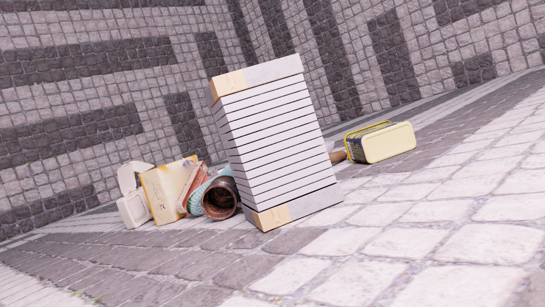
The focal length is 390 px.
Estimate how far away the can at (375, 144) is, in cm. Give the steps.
Edges: (347, 152), (413, 130)
Actual size ≈ 16.7 cm
Size in the image = √((413 − 347)² + (152 − 130)²) = 70 px
Depth = focal length × actual size ÷ size in the image = 390 × 16.7 ÷ 70 = 93.0 cm
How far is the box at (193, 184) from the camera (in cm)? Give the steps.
Edges: (205, 163), (180, 214)
Actual size ≈ 14.8 cm
Size in the image = √((205 − 180)² + (214 − 163)²) = 57 px
Depth = focal length × actual size ÷ size in the image = 390 × 14.8 ÷ 57 = 101.3 cm
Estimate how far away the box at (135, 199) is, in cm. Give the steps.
Edges: (136, 160), (133, 228)
Actual size ≈ 19.7 cm
Size in the image = √((136 − 133)² + (228 − 160)²) = 68 px
Depth = focal length × actual size ÷ size in the image = 390 × 19.7 ÷ 68 = 113.0 cm
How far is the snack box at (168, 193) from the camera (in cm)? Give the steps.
Edges: (140, 180), (198, 160)
Actual size ≈ 16.8 cm
Size in the image = √((198 − 140)² + (180 − 160)²) = 61 px
Depth = focal length × actual size ÷ size in the image = 390 × 16.8 ÷ 61 = 107.4 cm
